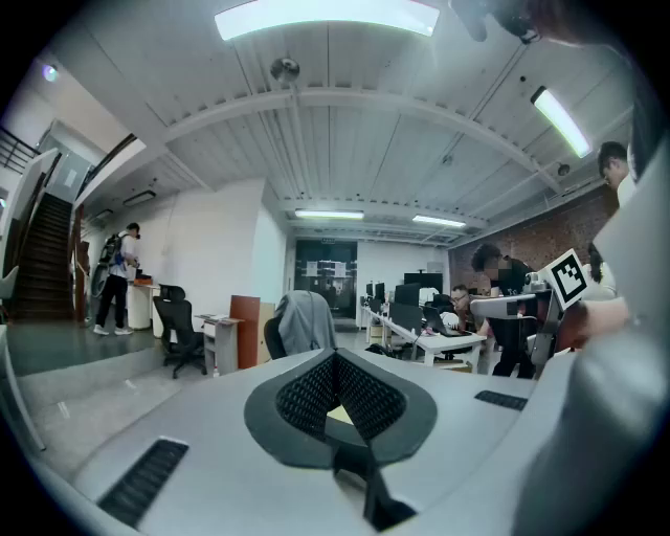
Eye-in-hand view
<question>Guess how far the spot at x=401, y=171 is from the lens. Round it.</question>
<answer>roughly 2.1m</answer>
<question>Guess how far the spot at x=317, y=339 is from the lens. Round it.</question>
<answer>roughly 0.8m</answer>
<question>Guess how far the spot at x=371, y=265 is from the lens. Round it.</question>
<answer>roughly 4.8m</answer>
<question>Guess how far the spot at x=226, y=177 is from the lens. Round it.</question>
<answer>roughly 2.2m</answer>
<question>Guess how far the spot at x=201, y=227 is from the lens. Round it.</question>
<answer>roughly 2.2m</answer>
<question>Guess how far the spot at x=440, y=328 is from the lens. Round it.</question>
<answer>roughly 1.2m</answer>
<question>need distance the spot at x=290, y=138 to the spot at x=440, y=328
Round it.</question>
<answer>roughly 2.6m</answer>
